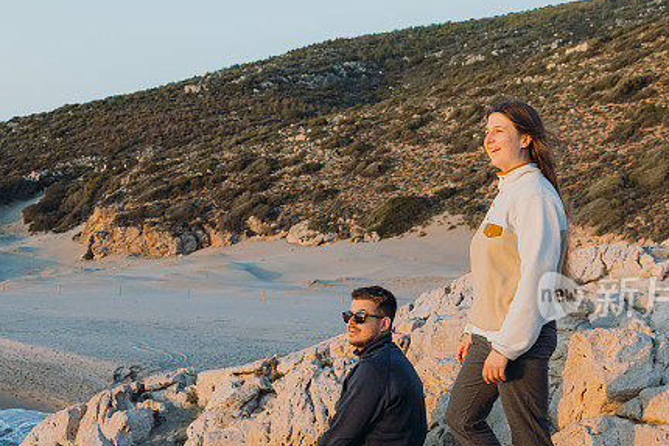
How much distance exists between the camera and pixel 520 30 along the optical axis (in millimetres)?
64646

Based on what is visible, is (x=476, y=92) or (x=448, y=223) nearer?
(x=448, y=223)

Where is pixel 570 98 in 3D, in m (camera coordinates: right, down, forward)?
(10.62, -5.56, 35.73)

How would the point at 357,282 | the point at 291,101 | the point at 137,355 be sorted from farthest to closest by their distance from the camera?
1. the point at 291,101
2. the point at 357,282
3. the point at 137,355

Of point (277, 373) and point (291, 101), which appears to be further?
point (291, 101)

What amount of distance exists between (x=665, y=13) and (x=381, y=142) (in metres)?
30.1

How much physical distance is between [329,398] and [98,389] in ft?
29.3

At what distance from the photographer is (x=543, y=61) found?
4220 cm

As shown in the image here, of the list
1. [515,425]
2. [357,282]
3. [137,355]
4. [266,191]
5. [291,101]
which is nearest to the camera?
[515,425]

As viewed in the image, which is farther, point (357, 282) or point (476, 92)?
point (476, 92)

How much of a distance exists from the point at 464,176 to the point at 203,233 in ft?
37.1

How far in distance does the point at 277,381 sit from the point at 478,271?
3.42 metres

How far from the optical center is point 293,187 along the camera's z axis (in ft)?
113

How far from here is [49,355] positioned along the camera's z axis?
1567cm

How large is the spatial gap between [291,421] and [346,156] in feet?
102

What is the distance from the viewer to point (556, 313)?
12.7 feet

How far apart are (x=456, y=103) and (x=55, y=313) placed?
26.0m

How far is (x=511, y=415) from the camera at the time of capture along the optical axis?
13.1 feet

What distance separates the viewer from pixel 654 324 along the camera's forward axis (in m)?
6.62

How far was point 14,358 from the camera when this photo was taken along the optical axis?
51.9ft

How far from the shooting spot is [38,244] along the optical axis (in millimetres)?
35994

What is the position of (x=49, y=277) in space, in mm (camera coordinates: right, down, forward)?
(-11053, 2078, 27654)

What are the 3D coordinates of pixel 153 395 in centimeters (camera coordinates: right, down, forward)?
(-205, 195, 808)
